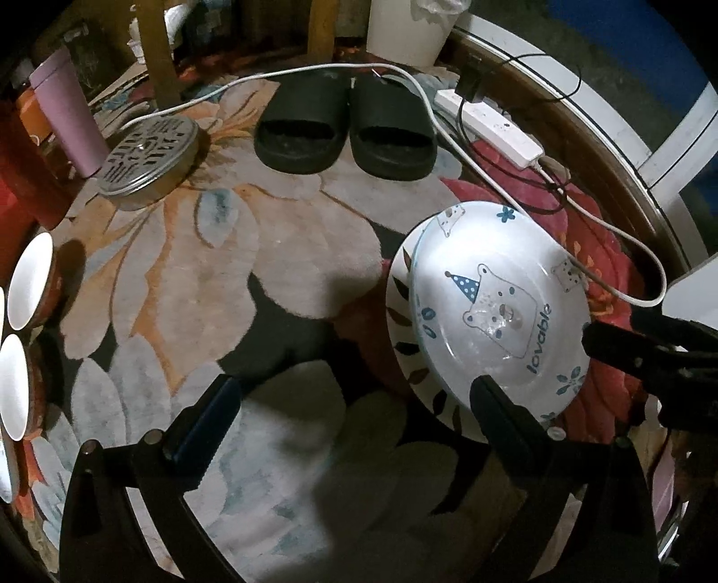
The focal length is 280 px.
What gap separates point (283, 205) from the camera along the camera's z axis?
0.24m

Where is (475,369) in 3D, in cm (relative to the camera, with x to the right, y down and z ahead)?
(8.6, 5.2, 18.5)

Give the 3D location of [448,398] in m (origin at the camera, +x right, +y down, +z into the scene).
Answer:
(0.061, 0.067, 0.172)

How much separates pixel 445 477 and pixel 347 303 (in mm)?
159

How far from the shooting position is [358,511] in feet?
0.51

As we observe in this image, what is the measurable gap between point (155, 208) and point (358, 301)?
0.23m

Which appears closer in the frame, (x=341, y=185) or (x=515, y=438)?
(x=515, y=438)

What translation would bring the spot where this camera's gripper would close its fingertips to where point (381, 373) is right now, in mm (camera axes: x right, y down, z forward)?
(18, 20, 66)

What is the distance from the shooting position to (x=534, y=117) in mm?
380

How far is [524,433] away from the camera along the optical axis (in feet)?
0.22

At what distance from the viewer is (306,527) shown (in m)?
0.15

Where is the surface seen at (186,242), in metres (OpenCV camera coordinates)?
(-0.155, -0.051, 0.212)

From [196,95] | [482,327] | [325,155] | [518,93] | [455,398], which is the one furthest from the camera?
[518,93]

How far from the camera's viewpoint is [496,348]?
0.19 metres

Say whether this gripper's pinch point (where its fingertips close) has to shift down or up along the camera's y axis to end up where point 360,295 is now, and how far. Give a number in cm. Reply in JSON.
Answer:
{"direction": "up", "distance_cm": 3.8}

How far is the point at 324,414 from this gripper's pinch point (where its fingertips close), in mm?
71

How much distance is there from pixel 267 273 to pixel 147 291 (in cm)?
11.4

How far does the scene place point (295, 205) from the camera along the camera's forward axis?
24.0cm

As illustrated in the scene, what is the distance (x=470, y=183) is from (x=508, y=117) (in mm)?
295

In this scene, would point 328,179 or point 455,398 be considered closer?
point 455,398

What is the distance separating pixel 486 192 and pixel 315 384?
28.1 centimetres

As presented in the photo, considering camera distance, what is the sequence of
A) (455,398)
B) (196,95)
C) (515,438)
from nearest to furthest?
(515,438), (455,398), (196,95)

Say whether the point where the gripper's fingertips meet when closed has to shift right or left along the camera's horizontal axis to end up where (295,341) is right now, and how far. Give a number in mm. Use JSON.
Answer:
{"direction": "left", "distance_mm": 45}

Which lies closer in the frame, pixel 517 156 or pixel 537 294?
pixel 537 294

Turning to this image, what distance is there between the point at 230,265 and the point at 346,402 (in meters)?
0.14

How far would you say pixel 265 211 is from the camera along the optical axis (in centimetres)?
23.4

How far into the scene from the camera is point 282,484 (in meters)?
0.16
